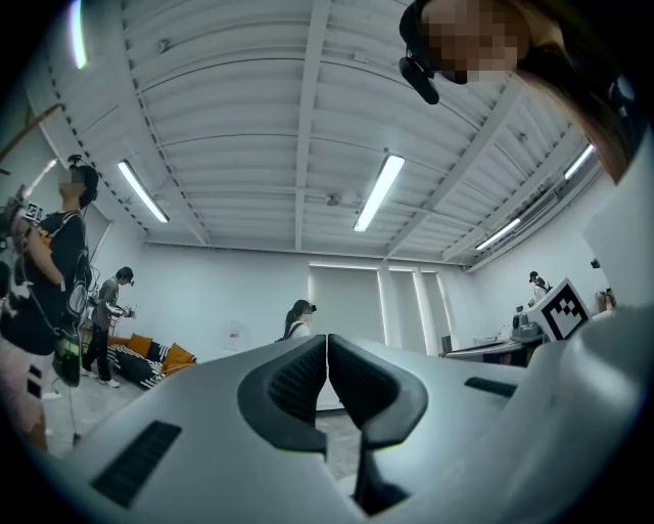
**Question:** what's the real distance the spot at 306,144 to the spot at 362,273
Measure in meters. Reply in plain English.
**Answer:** 2.89 m

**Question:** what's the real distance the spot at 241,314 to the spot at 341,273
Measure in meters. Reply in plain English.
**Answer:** 2.28 m

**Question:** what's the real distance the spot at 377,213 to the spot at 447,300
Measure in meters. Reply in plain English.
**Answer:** 3.31 m

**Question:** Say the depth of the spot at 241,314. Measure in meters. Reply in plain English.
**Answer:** About 2.66 m from the camera.

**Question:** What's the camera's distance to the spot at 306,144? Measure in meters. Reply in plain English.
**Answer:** Looks like 1.43 m.

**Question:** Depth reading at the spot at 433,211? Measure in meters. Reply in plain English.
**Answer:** Around 2.28 m.

